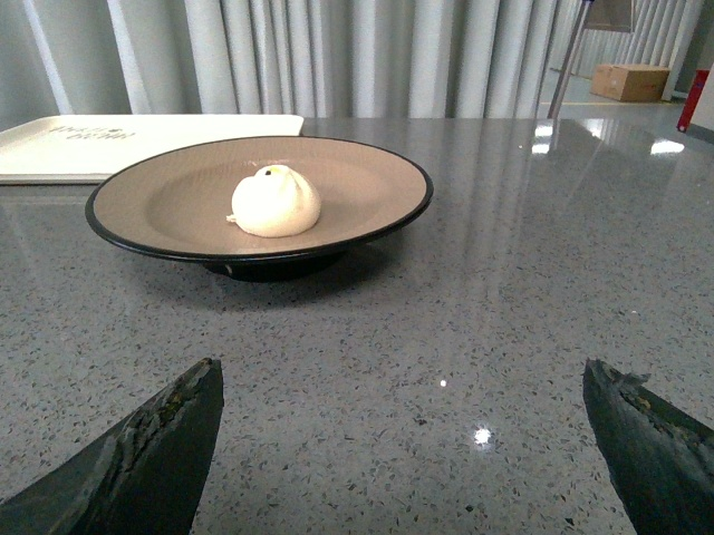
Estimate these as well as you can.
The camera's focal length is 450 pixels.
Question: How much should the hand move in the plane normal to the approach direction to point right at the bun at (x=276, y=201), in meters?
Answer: 0.06 meters left / 0.03 meters down

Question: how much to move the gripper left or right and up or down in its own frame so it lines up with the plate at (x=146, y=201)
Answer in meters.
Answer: 0.15 meters left / 0.04 meters down

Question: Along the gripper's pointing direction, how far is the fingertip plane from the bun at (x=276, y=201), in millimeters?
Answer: 179 millimeters

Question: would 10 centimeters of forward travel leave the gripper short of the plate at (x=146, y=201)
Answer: Yes

